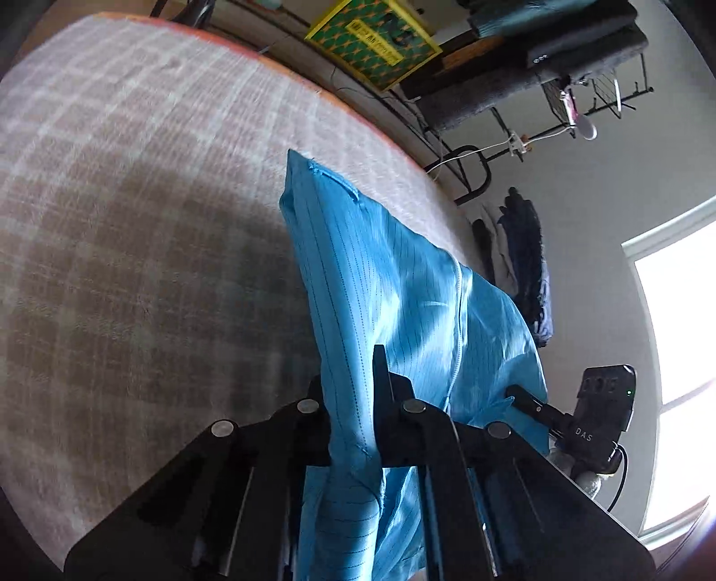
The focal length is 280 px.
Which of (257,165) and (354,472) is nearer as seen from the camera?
(354,472)

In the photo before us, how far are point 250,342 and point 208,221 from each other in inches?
3.23

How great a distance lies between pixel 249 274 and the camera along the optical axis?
16.7cm

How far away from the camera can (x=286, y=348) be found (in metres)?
0.17

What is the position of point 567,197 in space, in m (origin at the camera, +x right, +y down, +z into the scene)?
(1.081, -0.439, 1.071)

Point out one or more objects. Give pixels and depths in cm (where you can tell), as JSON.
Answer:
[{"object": "yellow-green poster", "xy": [371, 43]}, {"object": "bright window", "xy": [680, 357]}, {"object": "bright blue pin-striped garment", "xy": [394, 277]}, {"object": "pink-and-grey checked blanket", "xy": [134, 223], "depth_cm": 11.8}]

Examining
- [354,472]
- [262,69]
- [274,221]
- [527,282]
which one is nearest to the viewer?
[354,472]

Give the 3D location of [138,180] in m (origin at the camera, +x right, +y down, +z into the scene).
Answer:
(-0.140, -0.065, 0.124)

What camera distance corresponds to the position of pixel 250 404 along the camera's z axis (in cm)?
13.8

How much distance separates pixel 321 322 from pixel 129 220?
133mm

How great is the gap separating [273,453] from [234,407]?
0.09 metres

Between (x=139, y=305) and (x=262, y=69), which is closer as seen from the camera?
(x=139, y=305)

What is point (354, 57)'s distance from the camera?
60.5 centimetres

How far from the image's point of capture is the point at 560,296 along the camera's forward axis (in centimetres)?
104.6

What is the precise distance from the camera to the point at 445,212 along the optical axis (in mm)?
488

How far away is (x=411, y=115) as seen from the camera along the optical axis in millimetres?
946

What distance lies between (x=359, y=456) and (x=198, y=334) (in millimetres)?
110

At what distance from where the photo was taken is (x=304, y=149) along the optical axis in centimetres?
24.7
